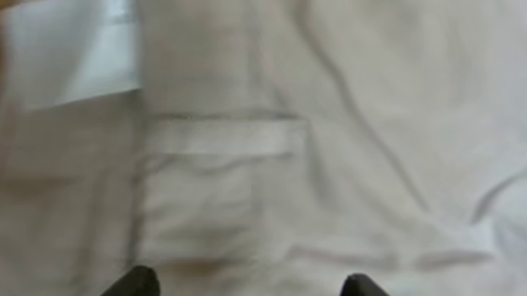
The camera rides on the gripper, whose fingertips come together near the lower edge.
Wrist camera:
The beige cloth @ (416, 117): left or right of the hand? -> right
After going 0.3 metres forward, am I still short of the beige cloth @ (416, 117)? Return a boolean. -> false
